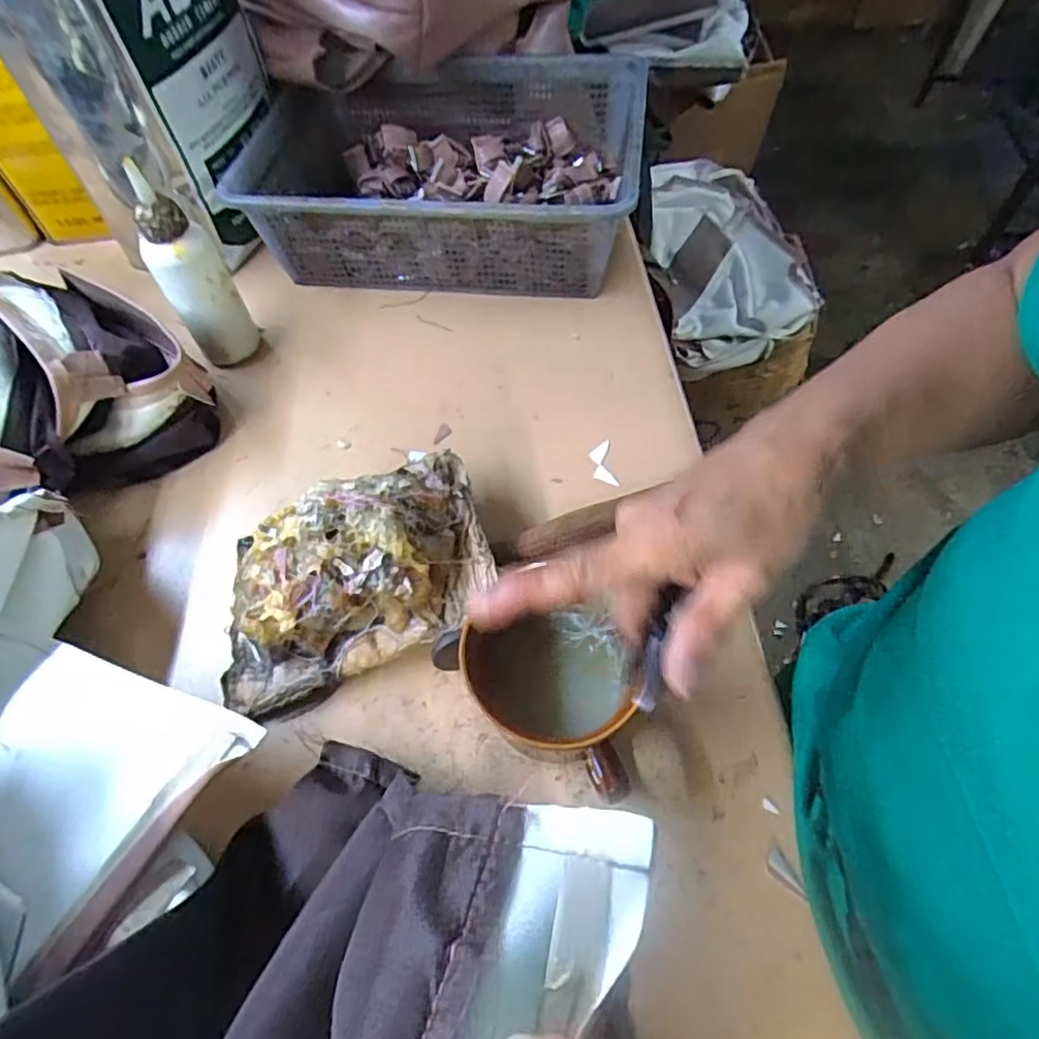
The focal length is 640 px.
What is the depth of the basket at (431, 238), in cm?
53.1
